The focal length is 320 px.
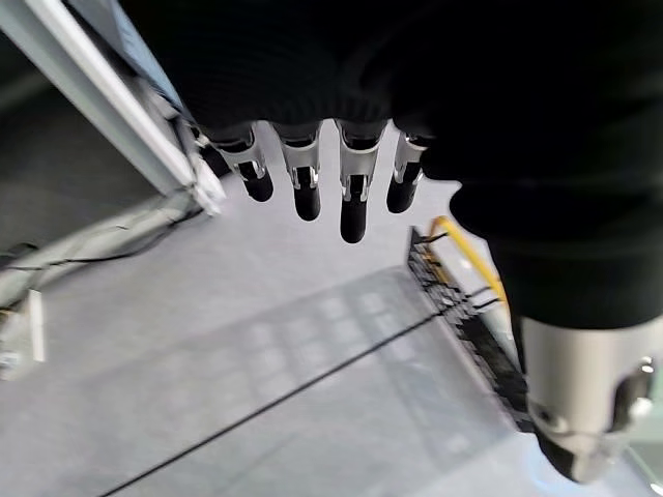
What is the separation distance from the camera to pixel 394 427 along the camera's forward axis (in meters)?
0.46

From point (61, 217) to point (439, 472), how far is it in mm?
755

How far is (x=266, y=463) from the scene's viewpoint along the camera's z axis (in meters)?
0.44

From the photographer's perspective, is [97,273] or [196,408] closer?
[196,408]

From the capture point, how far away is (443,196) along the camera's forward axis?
635mm

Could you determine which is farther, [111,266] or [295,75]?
[111,266]

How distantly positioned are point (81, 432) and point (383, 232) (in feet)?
1.87

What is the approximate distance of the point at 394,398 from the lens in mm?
478

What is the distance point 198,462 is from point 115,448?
12.5cm

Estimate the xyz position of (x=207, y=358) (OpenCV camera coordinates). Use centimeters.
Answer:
(-20.9, 14.5, 51.3)

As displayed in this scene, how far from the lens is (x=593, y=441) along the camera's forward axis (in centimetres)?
9.9

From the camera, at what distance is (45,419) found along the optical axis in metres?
0.48

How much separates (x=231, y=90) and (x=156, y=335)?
575mm

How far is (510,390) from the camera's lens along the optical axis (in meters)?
0.41

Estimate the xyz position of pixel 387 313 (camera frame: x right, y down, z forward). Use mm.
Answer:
(80, 76, 534)

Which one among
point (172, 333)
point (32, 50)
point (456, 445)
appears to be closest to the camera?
point (32, 50)

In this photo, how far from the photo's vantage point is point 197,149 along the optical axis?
59.1cm

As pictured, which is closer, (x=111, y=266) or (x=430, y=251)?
(x=430, y=251)

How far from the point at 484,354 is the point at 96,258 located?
62.7 cm

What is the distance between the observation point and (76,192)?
0.62 metres

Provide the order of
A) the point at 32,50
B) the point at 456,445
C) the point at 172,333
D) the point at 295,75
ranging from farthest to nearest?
the point at 172,333, the point at 456,445, the point at 32,50, the point at 295,75

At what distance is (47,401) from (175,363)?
198mm

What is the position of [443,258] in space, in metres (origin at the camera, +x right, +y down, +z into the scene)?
(0.147, -0.013, 0.457)
